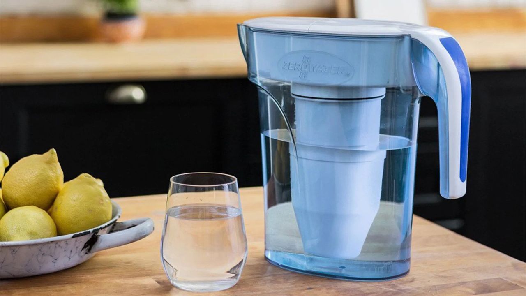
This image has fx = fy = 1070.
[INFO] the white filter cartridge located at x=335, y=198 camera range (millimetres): 1125
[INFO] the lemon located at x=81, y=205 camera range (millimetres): 1122
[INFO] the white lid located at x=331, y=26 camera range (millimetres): 1107
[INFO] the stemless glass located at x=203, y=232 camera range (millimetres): 1056
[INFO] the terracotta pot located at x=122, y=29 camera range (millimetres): 2686
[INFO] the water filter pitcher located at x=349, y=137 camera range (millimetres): 1116
